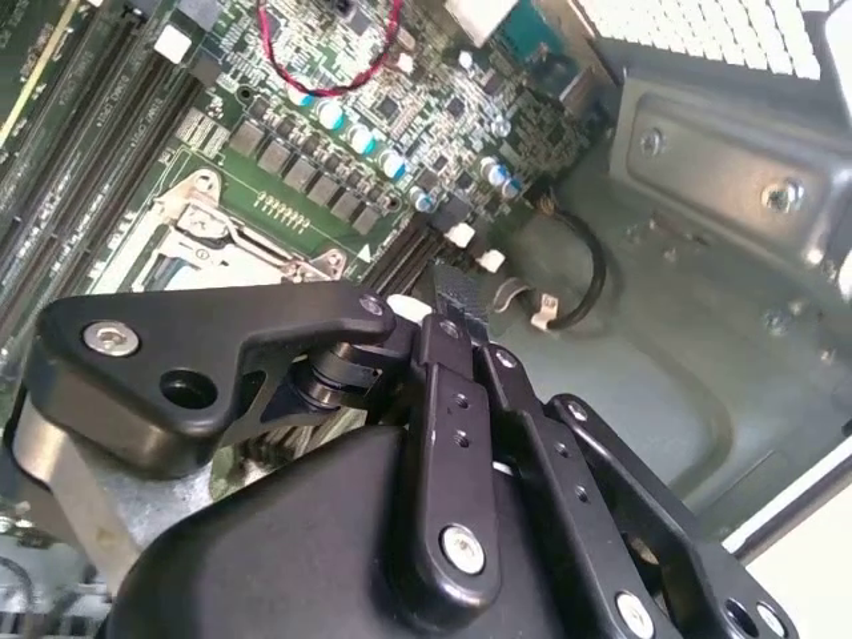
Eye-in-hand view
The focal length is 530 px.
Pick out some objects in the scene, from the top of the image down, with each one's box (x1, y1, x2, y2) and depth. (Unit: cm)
1. red and black wire: [257, 0, 403, 97], 17.3 cm
2. green motherboard: [0, 0, 600, 381], 16.6 cm
3. black cable: [547, 205, 607, 331], 20.3 cm

